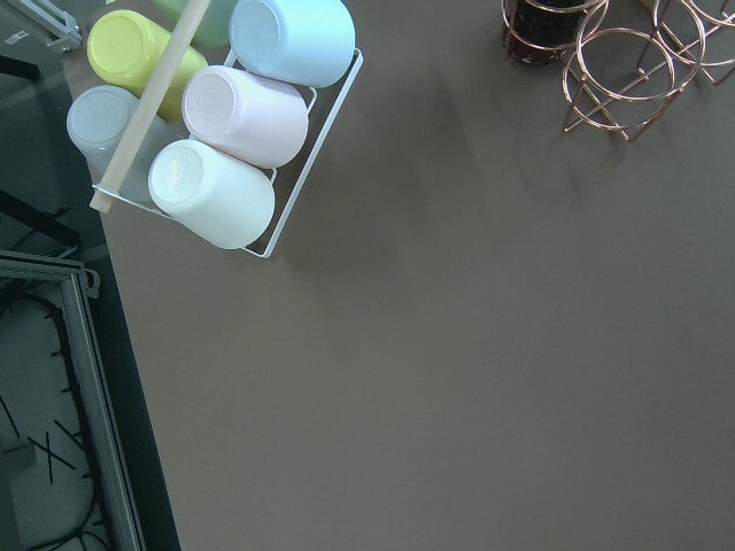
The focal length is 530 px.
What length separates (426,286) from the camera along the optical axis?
51.5 cm

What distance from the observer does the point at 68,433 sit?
1357mm

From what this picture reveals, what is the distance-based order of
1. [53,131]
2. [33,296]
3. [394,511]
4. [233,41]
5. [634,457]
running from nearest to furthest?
[233,41]
[634,457]
[394,511]
[33,296]
[53,131]

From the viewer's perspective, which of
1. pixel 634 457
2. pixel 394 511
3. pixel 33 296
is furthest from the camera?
pixel 33 296

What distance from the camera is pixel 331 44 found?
0.422m

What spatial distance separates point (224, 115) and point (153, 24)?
0.342 ft

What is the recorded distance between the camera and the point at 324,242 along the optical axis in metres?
0.537

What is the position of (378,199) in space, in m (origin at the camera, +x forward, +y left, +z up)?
(0.530, -0.010, 0.079)

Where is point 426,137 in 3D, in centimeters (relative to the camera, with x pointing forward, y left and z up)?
(52.5, -5.8, 13.9)

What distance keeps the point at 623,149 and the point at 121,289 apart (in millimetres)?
522

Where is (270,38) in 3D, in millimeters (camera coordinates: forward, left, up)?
(390, 71, 175)

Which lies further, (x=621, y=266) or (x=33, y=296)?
(x=33, y=296)

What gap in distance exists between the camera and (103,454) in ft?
4.366

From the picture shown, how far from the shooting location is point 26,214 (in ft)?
4.478

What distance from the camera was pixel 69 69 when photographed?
1.957ft

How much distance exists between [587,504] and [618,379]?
0.377 feet

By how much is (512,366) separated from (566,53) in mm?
300

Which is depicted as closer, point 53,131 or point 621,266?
point 621,266

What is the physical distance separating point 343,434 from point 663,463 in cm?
28.7

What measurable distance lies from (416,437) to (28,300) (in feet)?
4.258

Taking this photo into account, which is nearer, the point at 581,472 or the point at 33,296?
the point at 581,472

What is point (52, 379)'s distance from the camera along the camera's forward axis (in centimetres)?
137.6

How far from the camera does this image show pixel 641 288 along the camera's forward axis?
480 mm
